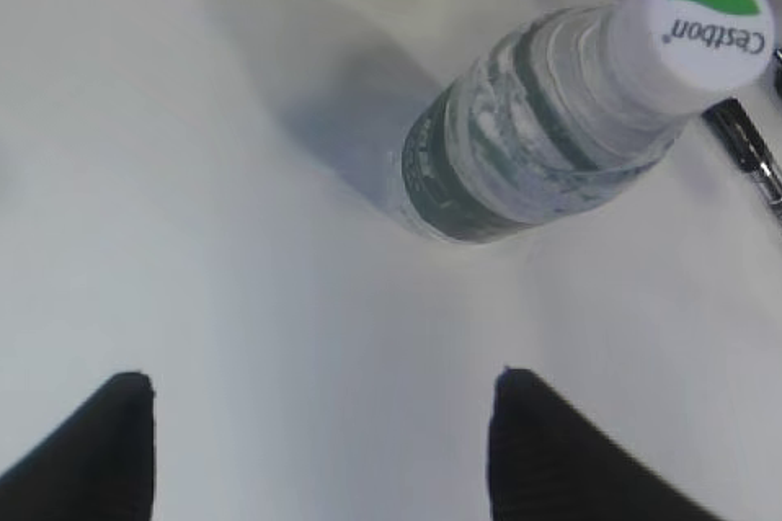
### After a 100 mm push forward along its pointing axis, is the end effector still shy of the pen at (727, 116)? Write 1 for yes and 0 for no.
1

### My camera shows the bottle at (586, 95); should I move up or down in this frame to point straight at it? Answer in a sentence.
The gripper should go up.

### how far is the bottle at (586, 95) in front of gripper along the direction its pointing
Give it in millimeters. Tell me briefly.
Around 93 mm forward.

### Is the bottle at (586, 95) leftward or rightward of the gripper? Answer in a sentence.
That's right.

### how far sideways is the pen at (727, 116) from the tool tip
Give it in millimeters. Tell me briefly.
181 mm to the right or so.

